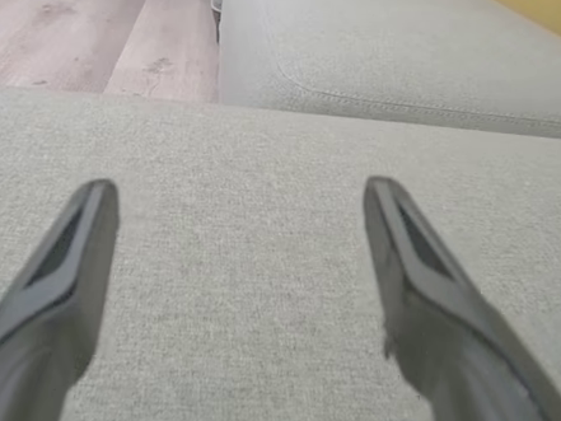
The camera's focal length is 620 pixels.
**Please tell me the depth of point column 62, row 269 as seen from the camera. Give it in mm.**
The camera sees point column 62, row 269 at a depth of 80 mm.

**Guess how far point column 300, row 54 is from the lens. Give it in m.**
Point column 300, row 54 is at a depth of 0.733 m.

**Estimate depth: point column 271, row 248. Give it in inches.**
Point column 271, row 248 has a depth from the camera of 11.8 in.

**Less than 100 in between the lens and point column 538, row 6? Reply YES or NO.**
YES.

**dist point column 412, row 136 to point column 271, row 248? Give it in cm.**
In the real scene, point column 412, row 136 and point column 271, row 248 are separated by 21.5 cm, point to point.

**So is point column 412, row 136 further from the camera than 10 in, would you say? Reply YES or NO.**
YES.

